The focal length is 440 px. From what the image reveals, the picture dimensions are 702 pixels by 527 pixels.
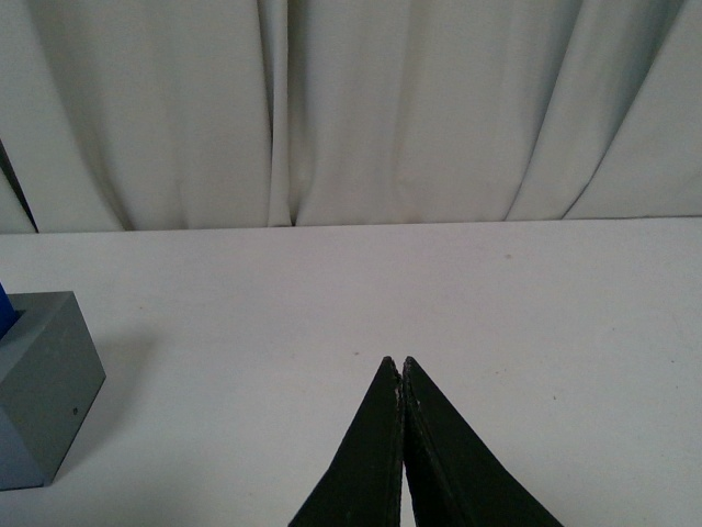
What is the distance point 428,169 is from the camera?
0.542 metres

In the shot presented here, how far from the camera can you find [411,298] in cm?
44.1

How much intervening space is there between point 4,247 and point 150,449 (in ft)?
1.332

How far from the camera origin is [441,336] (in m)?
0.390

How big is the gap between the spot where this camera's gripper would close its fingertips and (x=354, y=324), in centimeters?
30.6

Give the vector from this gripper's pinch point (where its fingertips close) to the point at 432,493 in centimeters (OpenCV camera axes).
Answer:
(0.5, 1.4, -3.0)

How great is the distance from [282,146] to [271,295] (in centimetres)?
17.5

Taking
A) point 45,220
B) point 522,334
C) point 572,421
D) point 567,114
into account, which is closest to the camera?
point 572,421

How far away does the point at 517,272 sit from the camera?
482mm

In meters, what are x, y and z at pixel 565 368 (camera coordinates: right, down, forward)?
(0.175, 0.081, 0.355)

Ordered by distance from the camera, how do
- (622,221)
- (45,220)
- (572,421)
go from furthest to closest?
(622,221)
(45,220)
(572,421)

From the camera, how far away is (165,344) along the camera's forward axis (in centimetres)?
37.7

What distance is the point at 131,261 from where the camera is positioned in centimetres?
50.0

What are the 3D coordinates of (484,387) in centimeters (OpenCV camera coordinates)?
(10.3, 9.2, 33.8)

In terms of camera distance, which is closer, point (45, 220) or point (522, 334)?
point (522, 334)

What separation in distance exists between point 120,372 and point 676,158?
653 mm

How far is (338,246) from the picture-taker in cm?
53.4

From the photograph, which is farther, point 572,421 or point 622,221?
point 622,221

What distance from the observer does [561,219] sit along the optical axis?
1.979ft

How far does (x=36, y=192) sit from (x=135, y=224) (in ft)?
0.367

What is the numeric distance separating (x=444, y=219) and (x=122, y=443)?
450 mm

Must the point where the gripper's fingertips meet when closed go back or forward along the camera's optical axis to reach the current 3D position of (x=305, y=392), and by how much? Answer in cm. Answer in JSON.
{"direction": "forward", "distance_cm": 23.1}

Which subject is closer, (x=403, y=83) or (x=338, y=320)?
(x=338, y=320)

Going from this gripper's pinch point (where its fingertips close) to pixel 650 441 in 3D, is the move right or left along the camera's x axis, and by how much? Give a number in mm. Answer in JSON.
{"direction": "right", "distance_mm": 196}

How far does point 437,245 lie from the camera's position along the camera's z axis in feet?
1.765

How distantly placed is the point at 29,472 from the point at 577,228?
2.017 feet

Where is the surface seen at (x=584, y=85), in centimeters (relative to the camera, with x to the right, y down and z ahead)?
(25.2, -19.9, 47.0)
